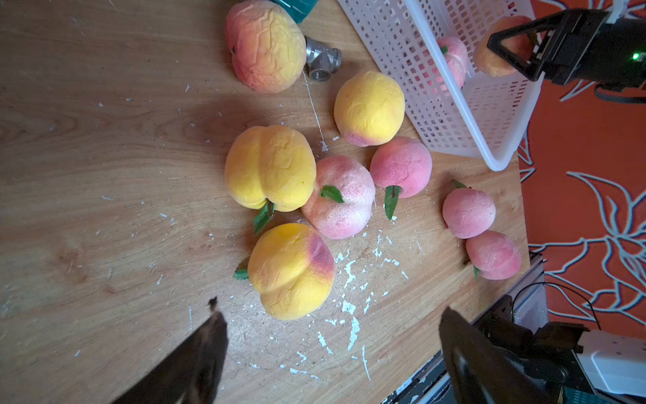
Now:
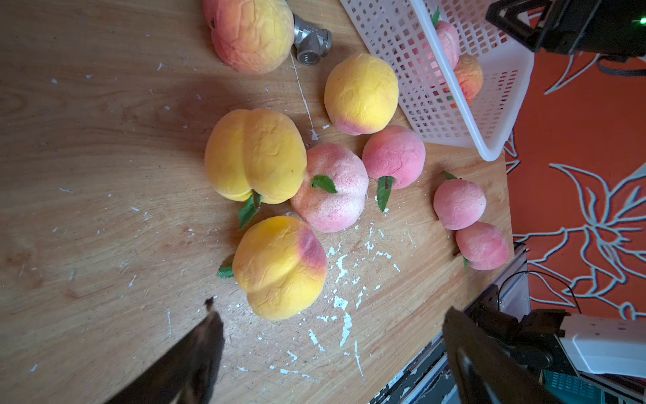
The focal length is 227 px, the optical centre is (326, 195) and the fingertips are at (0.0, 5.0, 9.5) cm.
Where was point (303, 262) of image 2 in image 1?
[312, 266]
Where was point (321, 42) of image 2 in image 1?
[331, 60]
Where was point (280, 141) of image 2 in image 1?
[292, 156]
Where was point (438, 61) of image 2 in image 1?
[443, 76]
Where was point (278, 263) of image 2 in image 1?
[289, 267]
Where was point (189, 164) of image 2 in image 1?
[211, 175]
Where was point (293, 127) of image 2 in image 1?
[305, 142]
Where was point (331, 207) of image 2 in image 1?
[339, 216]
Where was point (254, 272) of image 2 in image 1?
[267, 274]
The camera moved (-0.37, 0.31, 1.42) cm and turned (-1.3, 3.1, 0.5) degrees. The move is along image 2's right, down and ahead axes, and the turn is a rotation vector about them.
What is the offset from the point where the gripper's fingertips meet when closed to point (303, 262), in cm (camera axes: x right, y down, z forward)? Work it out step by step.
In image 1: (312, 266)
Lens distortion: small
With the camera's turn undone = (312, 266) rotated by (1.3, -3.1, -0.5) degrees = (300, 261)
Parallax in x = 300 - 303 = -3 px, too small to triangulate
Estimated depth ~ 17.8 cm
Right of the camera ~ -1.8 cm
Down from the camera ~ 4.9 cm
From the fingertips = (right, down, depth) - fingertips = (-1.8, 4.9, 17.8) - (0.0, 5.0, 9.5) = (-1.8, -0.1, 8.3) cm
Would the fingertips close on that exact spot? no
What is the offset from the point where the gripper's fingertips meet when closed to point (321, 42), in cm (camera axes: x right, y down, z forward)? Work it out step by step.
In image 1: (331, 60)
Lens distortion: small
With the camera's turn undone = (331, 60) rotated by (1.3, -3.1, -0.5) degrees = (317, 53)
Parallax in y = 53 - 42 = 11 px
Pixels from centre = 53 - 195 = -142 px
Depth = (focal length * move down - pixels from centre * move ahead) / parallax = (227 * 0.31 - (-142) * 1.42) / 11 = (70.37 - (-201.64)) / 11 = 272.01 / 11 = 24.7 cm
Right of the camera ~ -0.6 cm
Down from the camera ~ -15.7 cm
From the fingertips = (right, down, depth) - fingertips = (-0.6, -15.7, 24.7) - (0.0, 5.0, 9.5) = (-0.6, -20.7, 15.2) cm
Would the fingertips close on that exact spot? no
